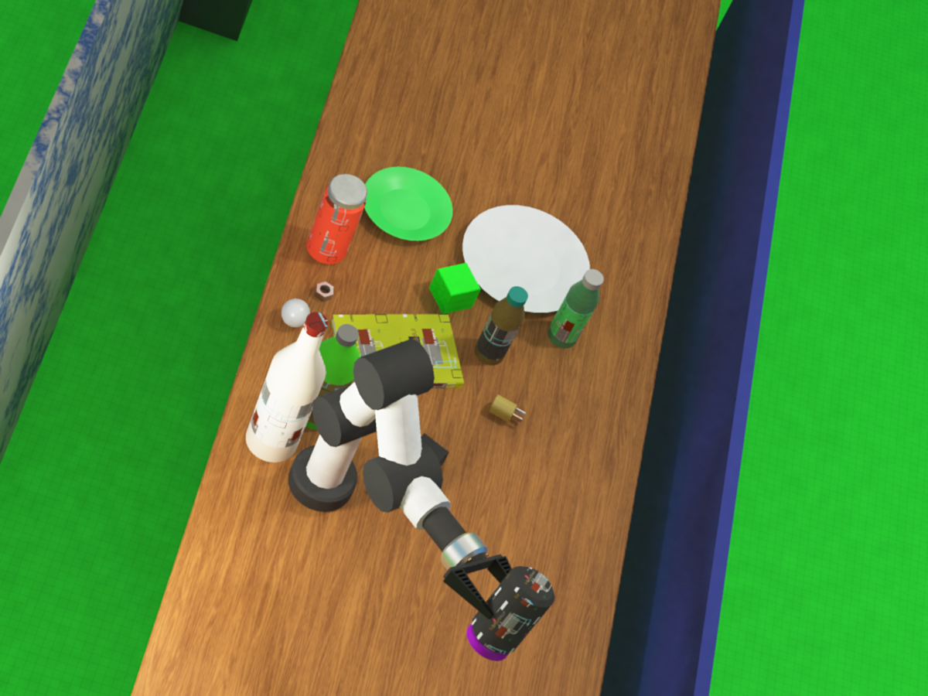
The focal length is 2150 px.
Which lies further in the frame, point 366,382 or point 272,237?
point 272,237

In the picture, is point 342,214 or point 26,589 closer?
point 342,214

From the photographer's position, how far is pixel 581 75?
3703mm

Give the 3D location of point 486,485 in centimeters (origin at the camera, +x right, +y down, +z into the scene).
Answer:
(3.2, 20.2, 316.6)

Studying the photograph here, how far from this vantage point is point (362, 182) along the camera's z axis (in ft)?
10.58

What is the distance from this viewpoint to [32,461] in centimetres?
379.6

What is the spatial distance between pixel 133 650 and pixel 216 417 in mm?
505

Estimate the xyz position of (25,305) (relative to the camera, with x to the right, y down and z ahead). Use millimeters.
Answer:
(-671, -66, 3298)

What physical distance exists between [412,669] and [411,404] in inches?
15.89

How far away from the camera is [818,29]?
501.8 cm

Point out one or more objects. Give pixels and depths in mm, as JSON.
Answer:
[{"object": "nut", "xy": [323, 295], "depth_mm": 3264}, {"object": "plate", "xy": [524, 255], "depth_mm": 3432}]

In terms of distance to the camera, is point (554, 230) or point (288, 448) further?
point (554, 230)

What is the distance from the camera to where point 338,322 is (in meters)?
3.24

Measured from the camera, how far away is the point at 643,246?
3.52 meters

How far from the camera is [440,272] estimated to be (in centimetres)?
330.2

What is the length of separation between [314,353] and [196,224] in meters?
1.34

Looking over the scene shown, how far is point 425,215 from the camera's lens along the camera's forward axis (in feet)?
11.23

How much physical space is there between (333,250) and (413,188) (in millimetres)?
226
